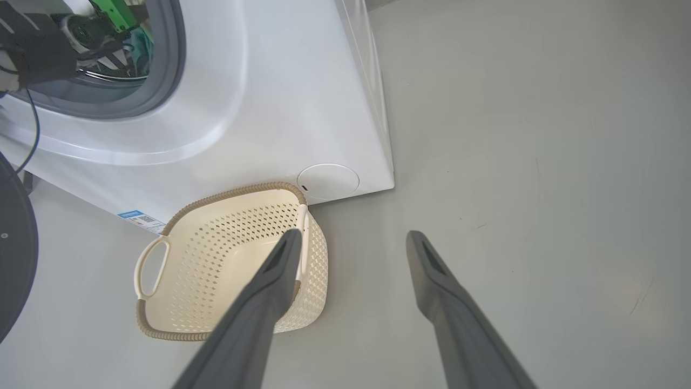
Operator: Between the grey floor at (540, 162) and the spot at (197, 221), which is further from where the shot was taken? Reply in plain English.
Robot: Comparing the spot at (197, 221) with the grey floor at (540, 162), the object at greater depth is the spot at (197, 221).
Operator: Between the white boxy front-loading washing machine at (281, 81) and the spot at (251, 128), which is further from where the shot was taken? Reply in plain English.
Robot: Comparing the spot at (251, 128) with the white boxy front-loading washing machine at (281, 81), the object at greater depth is the spot at (251, 128).
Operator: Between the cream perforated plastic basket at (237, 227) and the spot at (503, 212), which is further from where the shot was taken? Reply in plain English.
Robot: Comparing the spot at (503, 212) with the cream perforated plastic basket at (237, 227), the object at greater depth is the cream perforated plastic basket at (237, 227).
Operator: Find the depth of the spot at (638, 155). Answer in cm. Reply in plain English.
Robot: In camera coordinates, the spot at (638, 155) has a depth of 36.0 cm.
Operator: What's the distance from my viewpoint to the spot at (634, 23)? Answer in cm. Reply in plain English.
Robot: The spot at (634, 23) sits 48.0 cm from the camera.
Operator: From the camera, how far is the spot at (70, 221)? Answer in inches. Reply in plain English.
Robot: The distance between the lens and the spot at (70, 221) is 34.1 in.
